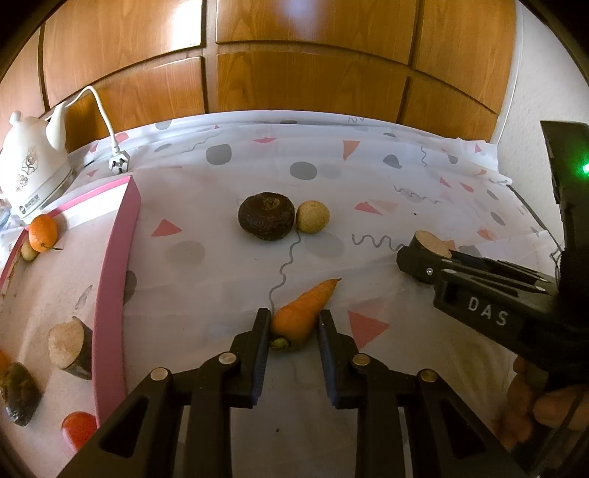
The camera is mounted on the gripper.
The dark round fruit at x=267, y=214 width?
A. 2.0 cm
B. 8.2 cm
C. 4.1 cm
C
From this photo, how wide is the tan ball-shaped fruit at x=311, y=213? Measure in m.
0.026 m
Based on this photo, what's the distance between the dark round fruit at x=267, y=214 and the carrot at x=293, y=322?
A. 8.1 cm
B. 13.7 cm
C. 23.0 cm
A
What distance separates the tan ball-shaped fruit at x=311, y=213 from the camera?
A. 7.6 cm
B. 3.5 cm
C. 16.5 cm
C
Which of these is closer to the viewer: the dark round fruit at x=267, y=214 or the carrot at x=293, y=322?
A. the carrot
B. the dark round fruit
A
